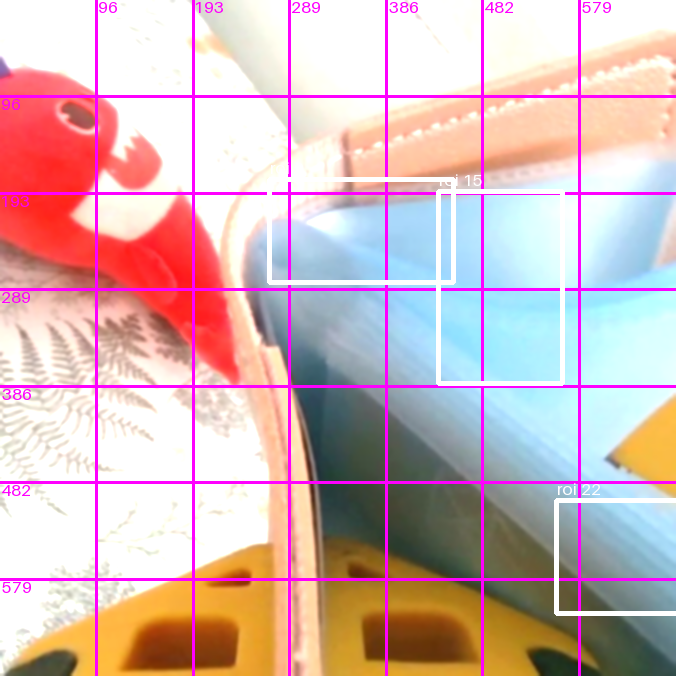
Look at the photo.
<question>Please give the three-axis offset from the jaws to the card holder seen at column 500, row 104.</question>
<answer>Shift 2.9 centimeters to the right, 5.9 centimeters up and 3.5 centimeters forward.</answer>
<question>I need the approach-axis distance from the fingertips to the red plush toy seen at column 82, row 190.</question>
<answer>Around 27.1 centimeters to go.</answer>
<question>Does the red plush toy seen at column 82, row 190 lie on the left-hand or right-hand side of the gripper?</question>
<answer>I'm going with left.</answer>
